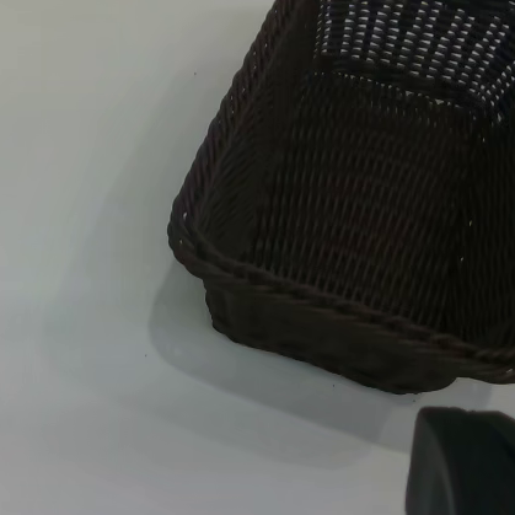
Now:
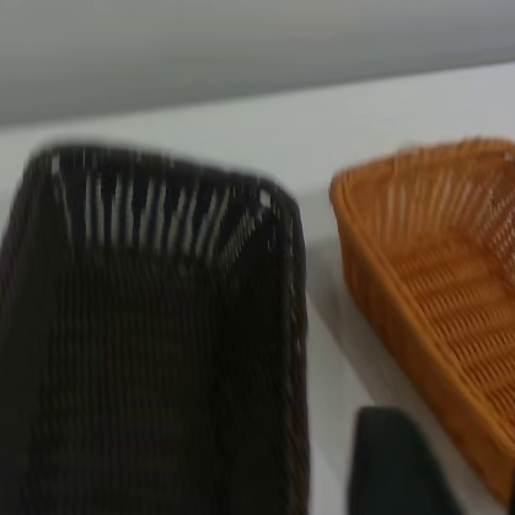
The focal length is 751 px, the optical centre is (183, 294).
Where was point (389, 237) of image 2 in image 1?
out of view
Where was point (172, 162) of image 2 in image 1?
out of view
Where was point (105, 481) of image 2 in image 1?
[324, 279]
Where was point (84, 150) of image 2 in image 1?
out of view
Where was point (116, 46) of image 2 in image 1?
out of view
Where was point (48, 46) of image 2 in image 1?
out of view
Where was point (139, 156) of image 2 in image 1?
out of view
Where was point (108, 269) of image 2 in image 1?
[359, 84]
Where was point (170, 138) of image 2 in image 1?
out of view
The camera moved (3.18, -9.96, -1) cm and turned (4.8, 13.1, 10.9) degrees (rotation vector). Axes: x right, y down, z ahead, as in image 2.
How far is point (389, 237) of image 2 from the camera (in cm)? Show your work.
In image 1: out of view, so can't triangulate
Estimated depth ≈ 66.4 cm
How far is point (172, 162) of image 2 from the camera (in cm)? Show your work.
In image 1: out of view, so can't triangulate
Estimated depth ≈ 56.7 cm
